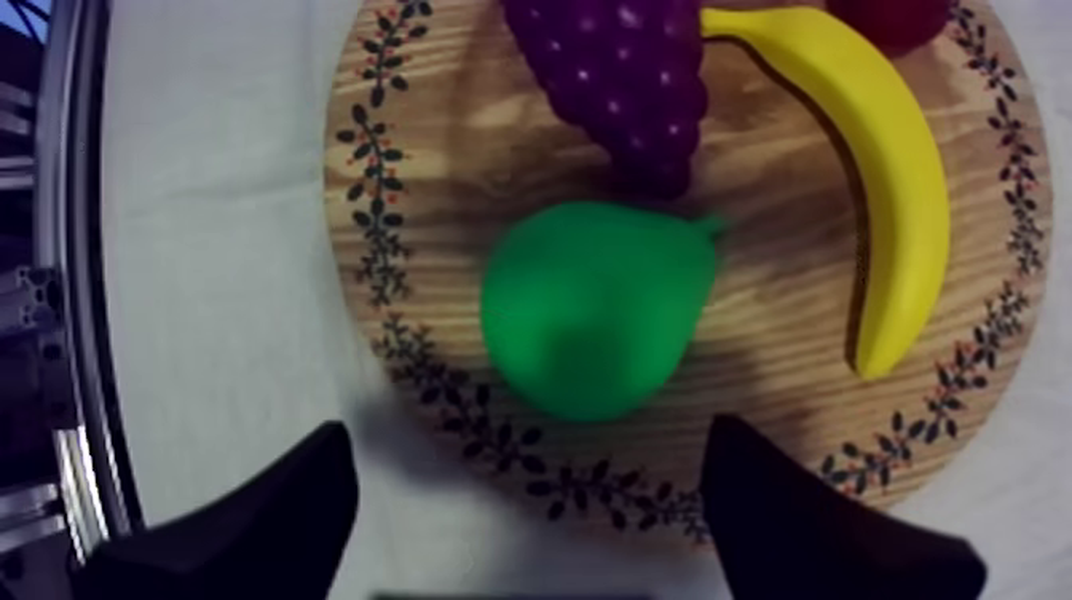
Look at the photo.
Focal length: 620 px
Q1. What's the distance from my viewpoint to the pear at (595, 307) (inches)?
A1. roughly 7 in

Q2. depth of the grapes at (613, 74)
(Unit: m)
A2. roughly 0.18 m

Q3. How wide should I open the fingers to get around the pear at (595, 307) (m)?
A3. roughly 0.06 m

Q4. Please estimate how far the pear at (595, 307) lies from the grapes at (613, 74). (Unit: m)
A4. roughly 0.07 m

